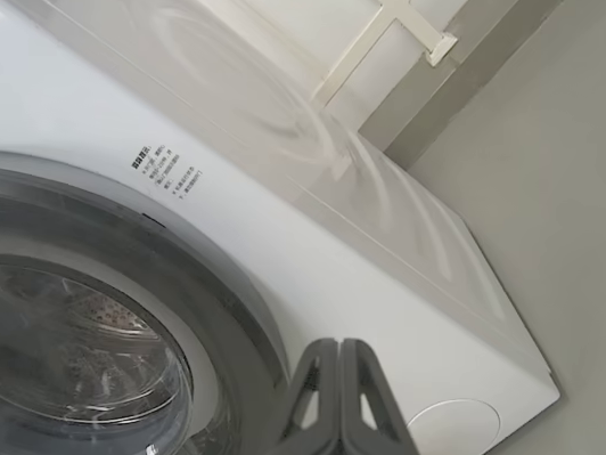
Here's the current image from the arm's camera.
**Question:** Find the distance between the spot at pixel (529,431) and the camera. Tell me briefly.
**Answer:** The depth is 0.567 m.

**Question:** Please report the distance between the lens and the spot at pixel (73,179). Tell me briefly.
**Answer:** Close to 0.412 m.

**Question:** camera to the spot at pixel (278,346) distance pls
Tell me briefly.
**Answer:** Close to 0.457 m.

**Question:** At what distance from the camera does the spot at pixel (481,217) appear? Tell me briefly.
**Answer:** Depth: 0.866 m.

